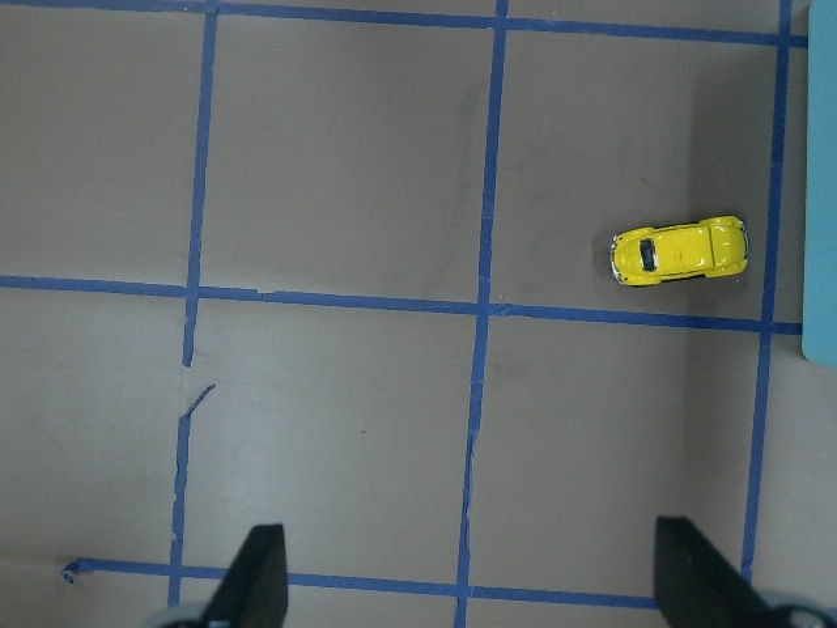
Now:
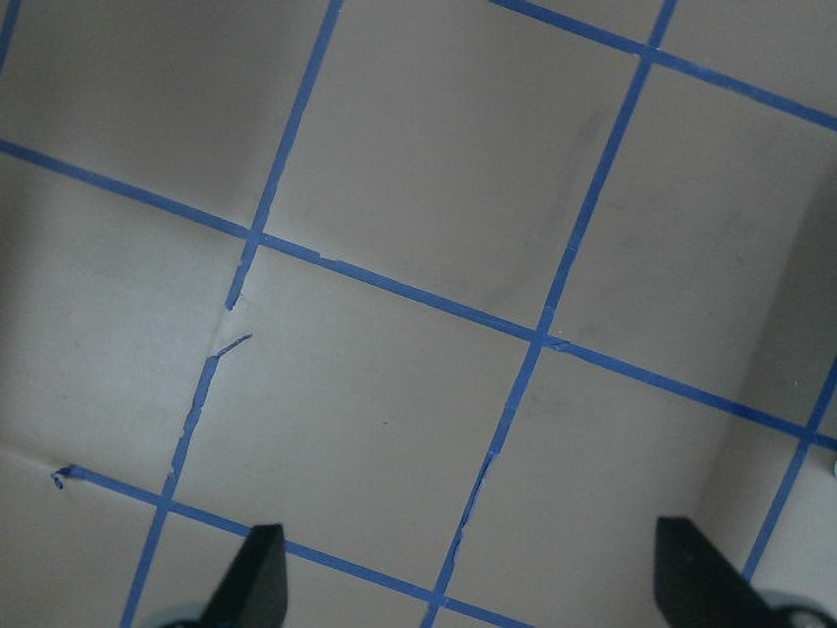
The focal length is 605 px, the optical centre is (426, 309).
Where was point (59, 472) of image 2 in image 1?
[67, 569]
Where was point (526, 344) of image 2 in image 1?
[473, 318]
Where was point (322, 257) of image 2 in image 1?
[260, 292]
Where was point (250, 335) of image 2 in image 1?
[213, 385]
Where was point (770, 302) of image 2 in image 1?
[687, 212]
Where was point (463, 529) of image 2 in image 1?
[467, 513]
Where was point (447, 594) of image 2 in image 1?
[471, 583]
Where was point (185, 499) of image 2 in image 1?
[193, 561]
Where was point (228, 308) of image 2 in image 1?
[186, 365]
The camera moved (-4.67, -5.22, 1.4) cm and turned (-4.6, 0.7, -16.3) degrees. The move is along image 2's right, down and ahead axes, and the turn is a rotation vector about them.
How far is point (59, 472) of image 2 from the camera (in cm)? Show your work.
In image 1: (67, 569)
Lens distortion: small
Without the rotation = (67, 569) rotated by (4.6, -0.7, 16.3) degrees = (15, 407)
Shift in y = 407 − 472 = -65 px
Pixels from centre = 407 − 309 = 98 px
Depth = (focal length × move down − pixels from centre × move ahead) ÷ shift = (605 × (-5.22) − 98 × 1.4) ÷ (-65) = (-3158.1 − 137.2) ÷ (-65) = -3295.3 ÷ (-65) = 50.7 cm
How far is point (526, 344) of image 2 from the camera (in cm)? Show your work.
In image 1: (473, 318)
Lens distortion: small
Without the rotation = (473, 318) rotated by (4.6, -0.7, 16.3) degrees = (468, 282)
Shift in y = 282 − 344 = -62 px
Pixels from centre = 282 − 309 = -27 px
Depth = (focal length × move down − pixels from centre × move ahead) ÷ shift = (605 × (-5.22) − (-27) × 1.4) ÷ (-62) = (-3158.1 − (-37.8)) ÷ (-62) = -3120.3 ÷ (-62) = 50.3 cm
